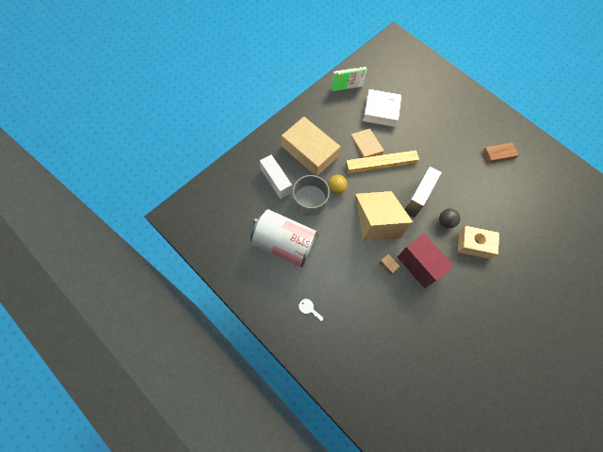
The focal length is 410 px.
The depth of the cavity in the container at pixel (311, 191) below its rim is 39 millimetres.
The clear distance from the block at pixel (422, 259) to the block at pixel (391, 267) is 16 millimetres.
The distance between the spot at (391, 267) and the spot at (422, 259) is 64 millimetres.
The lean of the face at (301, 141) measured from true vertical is 90 deg.
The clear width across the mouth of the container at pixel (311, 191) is 68 millimetres.
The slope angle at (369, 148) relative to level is 11 deg.
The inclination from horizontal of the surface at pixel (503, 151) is 0 deg.
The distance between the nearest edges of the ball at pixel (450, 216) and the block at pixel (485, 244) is 11 millimetres.
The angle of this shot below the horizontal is 68 deg.
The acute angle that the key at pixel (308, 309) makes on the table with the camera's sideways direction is 49 deg.
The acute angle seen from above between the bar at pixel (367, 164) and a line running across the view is 11 deg.
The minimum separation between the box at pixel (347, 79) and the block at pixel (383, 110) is 30 millimetres.
